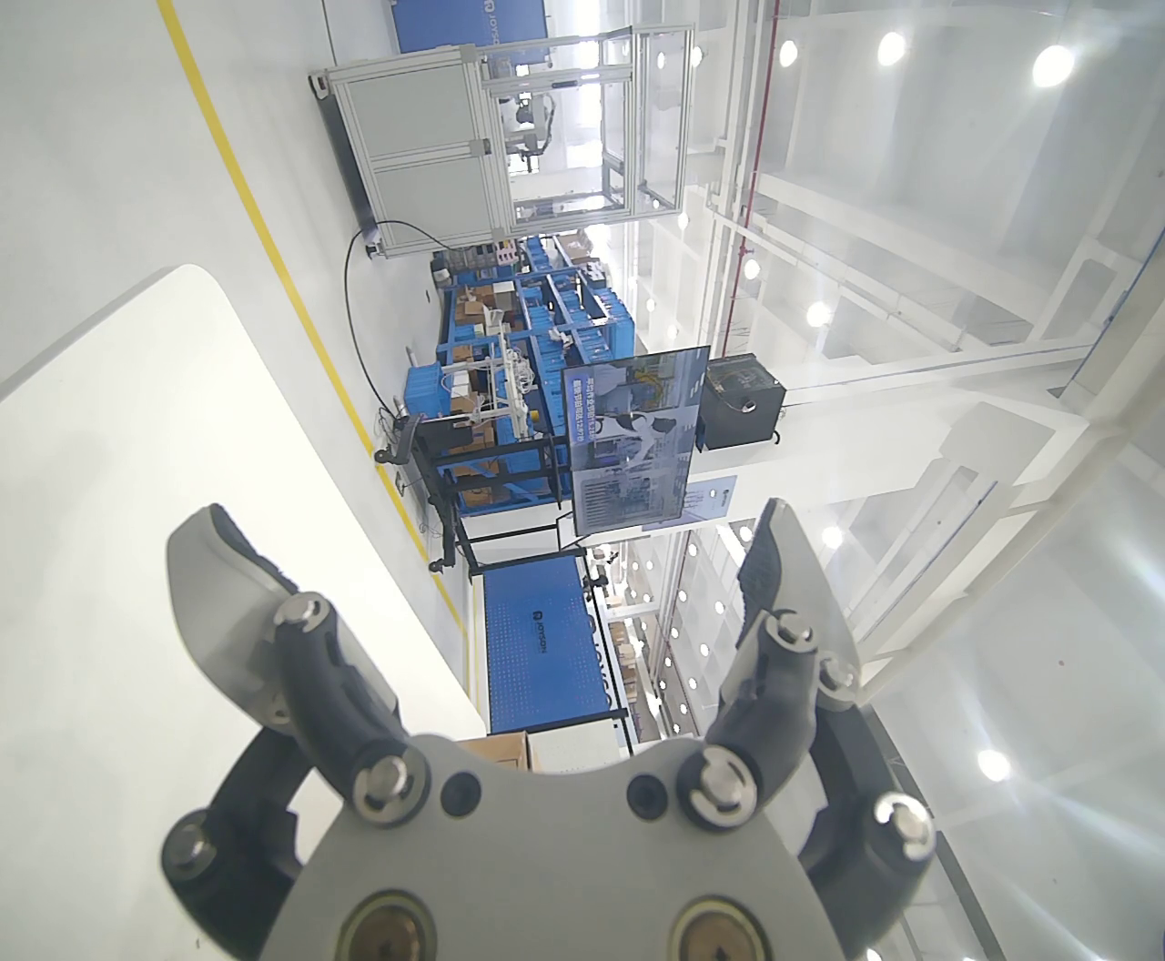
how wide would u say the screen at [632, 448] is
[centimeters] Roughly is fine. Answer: About 86 centimeters
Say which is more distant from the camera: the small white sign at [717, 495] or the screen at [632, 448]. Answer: The small white sign
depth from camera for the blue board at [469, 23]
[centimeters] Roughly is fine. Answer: About 296 centimeters
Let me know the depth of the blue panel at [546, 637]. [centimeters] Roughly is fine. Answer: About 374 centimeters
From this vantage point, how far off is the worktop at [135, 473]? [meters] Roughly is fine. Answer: About 0.21 meters
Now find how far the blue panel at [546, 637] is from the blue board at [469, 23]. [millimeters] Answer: About 4788 millimeters
